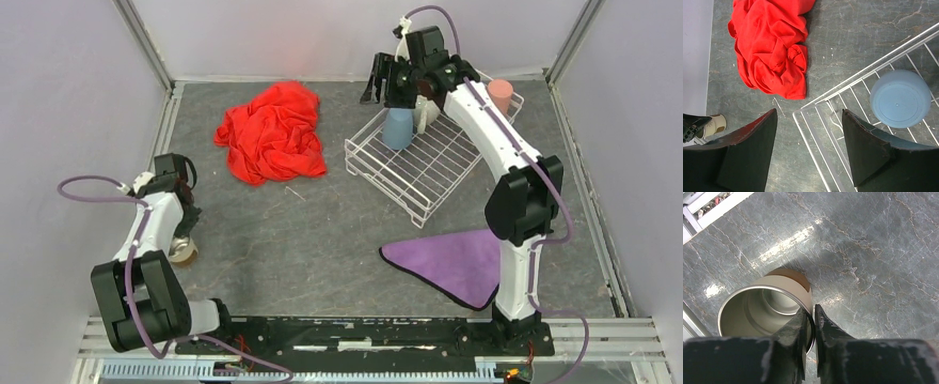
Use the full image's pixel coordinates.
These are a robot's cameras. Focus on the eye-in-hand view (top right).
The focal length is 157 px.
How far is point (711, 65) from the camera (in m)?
0.591
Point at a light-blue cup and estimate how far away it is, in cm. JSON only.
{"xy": [900, 98], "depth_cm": 16.0}
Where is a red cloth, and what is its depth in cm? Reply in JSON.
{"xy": [771, 44], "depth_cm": 38.8}
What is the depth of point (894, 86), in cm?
16.2
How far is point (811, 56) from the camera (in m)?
0.376
